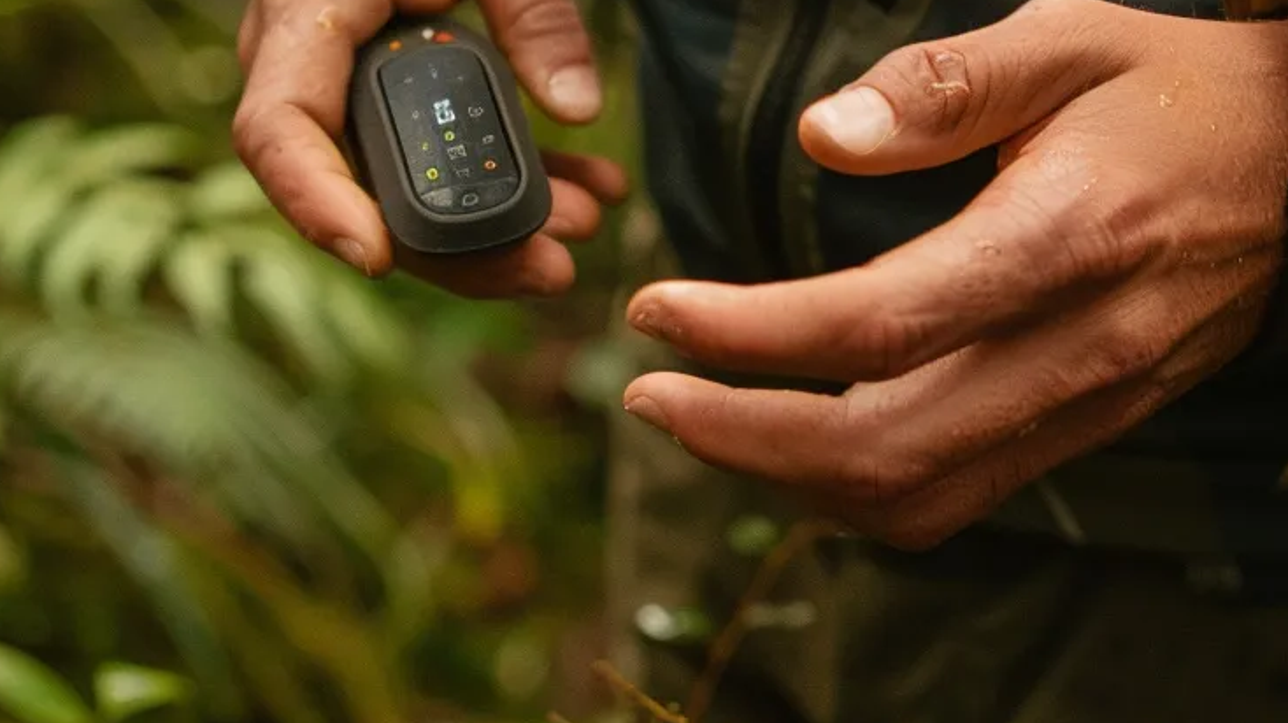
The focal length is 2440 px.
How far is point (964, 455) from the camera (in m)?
0.497
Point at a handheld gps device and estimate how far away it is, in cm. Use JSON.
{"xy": [444, 141], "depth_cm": 63.8}
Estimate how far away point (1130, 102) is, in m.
0.509
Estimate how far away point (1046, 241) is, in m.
0.483
